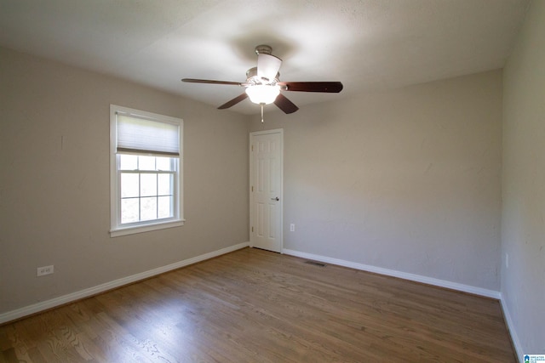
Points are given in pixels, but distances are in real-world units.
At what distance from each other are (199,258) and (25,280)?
6.44ft

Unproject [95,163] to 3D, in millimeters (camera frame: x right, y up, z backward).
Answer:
(-1987, 201, -2801)

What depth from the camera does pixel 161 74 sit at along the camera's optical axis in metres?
2.84

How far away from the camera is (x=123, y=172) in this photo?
10.1 feet

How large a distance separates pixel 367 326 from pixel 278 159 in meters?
2.86

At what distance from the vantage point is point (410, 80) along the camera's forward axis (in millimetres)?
2975

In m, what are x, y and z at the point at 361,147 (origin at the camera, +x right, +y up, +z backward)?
(1.27, 0.49, -3.55)

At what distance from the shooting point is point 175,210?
365 centimetres

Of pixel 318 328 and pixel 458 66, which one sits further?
pixel 458 66

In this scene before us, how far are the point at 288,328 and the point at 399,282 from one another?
1.75m

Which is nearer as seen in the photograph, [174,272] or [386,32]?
[386,32]

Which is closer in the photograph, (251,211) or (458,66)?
(458,66)

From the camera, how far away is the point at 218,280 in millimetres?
3193

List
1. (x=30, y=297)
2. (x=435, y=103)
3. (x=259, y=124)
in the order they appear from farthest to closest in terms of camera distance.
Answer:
(x=259, y=124) → (x=435, y=103) → (x=30, y=297)

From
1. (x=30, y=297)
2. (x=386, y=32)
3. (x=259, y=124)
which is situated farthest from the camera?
(x=259, y=124)

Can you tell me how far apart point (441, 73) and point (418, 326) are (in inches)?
103

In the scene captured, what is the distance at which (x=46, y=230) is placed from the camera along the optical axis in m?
2.48

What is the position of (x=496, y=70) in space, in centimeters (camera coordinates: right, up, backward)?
(239, 119, -267)

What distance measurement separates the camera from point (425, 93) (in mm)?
3059

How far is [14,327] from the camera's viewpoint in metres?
2.18

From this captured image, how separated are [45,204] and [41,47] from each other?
147cm

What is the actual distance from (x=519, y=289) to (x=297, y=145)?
3.04 metres

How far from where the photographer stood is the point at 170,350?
1.91m
